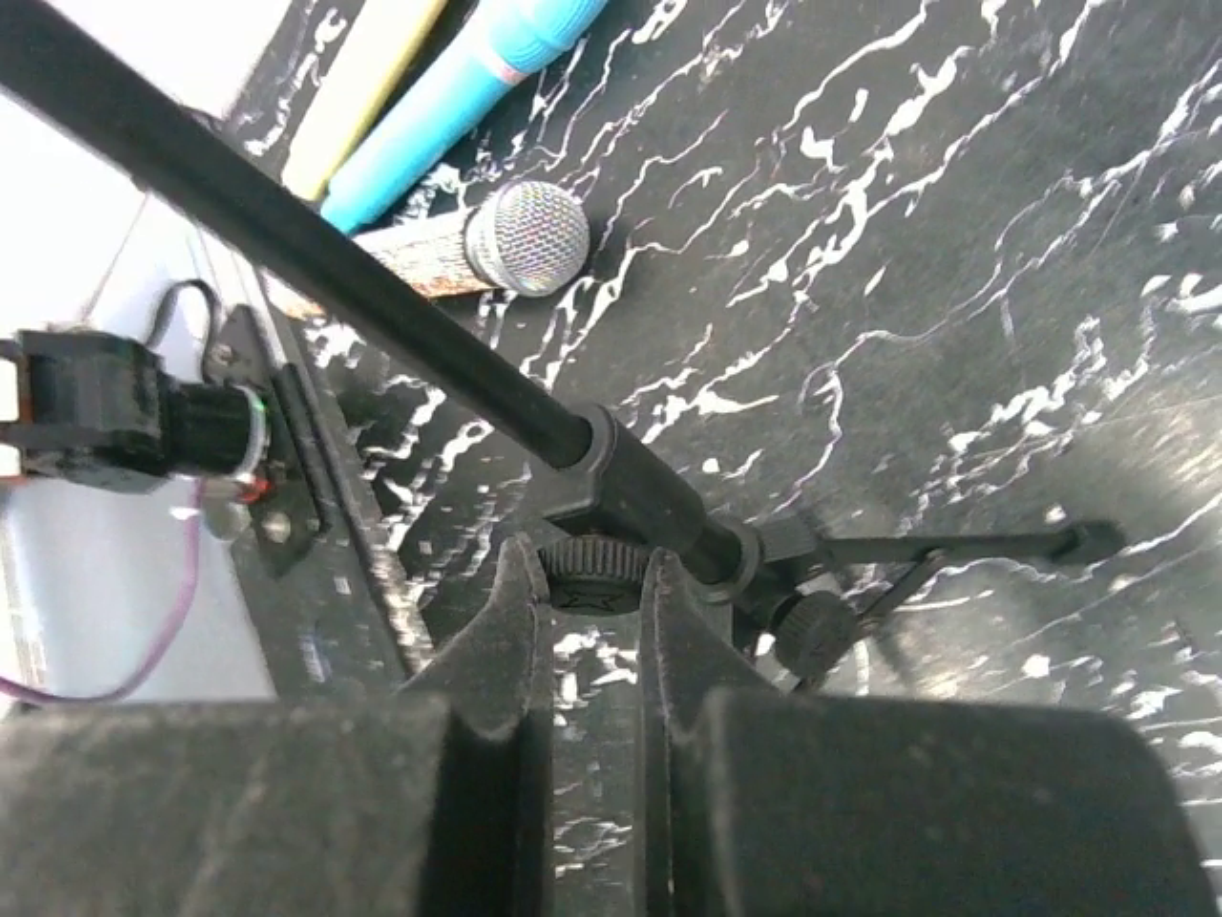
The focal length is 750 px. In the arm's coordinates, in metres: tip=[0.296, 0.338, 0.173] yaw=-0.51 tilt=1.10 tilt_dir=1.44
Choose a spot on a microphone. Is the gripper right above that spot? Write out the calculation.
Microphone: pixel (510, 39)
Spot straight below the gripper: (731, 563)
Error right in the picture ≈ -0.140 m
Error up in the picture ≈ 0.242 m
Picture right, in the arm's axes = (cos(yaw), sin(yaw)) = (cos(-0.51), sin(-0.51)) = (0.873, -0.488)
Picture up, in the arm's axes = (-sin(yaw), cos(yaw)) = (0.488, 0.873)
Move = error right × picture right + error up × picture up = -0.140 × (0.873, -0.488) + 0.242 × (0.488, 0.873) = (-0.004, 0.280) m
Goal = tip + move = (0.296, 0.338) + (-0.004, 0.280) = (0.292, 0.618) m
Distance to move = √((-0.004)² + 0.280²) = 0.280 m
Lined up (within 0.02 m)? 0.280 ≥ 0.02, so no
